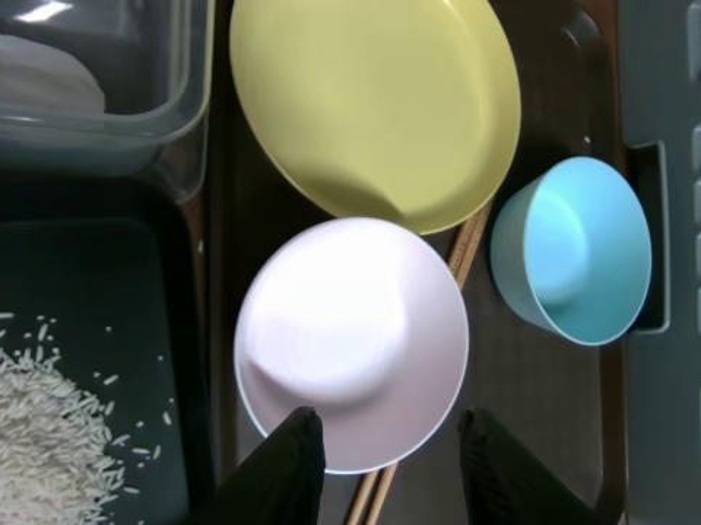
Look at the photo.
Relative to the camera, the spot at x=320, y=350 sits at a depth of 10.3 inches.
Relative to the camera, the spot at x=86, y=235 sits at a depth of 8.8 inches.
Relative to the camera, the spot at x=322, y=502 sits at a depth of 10.2 inches.
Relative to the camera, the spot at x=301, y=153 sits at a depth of 10.3 inches.
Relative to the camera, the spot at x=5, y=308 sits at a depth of 8.3 inches.
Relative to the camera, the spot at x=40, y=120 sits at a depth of 5.8 inches.
